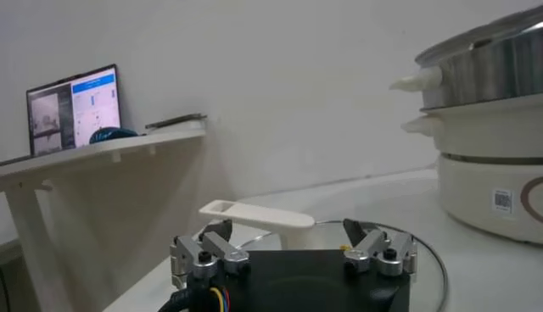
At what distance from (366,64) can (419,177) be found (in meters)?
0.285

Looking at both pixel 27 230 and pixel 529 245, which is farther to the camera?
pixel 27 230

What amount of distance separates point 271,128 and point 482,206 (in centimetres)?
50.2

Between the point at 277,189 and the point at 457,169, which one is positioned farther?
the point at 277,189

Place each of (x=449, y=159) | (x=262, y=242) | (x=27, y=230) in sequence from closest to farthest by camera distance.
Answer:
(x=449, y=159) < (x=262, y=242) < (x=27, y=230)

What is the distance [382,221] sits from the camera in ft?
1.387

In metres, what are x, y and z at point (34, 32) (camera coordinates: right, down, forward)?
(-0.739, -0.385, 0.856)

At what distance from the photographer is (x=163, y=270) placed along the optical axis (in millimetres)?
418

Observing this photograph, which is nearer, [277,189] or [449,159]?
[449,159]

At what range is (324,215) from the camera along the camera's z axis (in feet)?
1.657

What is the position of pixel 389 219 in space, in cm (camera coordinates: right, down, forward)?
(17.8, 9.4, 42.3)

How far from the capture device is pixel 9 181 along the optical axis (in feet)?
2.087

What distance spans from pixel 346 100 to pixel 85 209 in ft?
2.854

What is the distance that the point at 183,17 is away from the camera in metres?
0.743

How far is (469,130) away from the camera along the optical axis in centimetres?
29.9

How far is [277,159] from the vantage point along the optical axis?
734mm

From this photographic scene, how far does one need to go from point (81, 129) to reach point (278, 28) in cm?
65.6

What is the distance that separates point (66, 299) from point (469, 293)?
1008 mm

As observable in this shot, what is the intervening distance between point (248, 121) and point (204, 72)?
17.8cm

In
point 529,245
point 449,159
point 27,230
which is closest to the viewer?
point 529,245

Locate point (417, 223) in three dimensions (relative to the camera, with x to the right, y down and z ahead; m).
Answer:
(0.202, 0.092, 0.387)

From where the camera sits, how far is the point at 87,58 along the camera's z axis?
82.6 centimetres

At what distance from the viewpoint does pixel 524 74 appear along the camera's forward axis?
245 millimetres
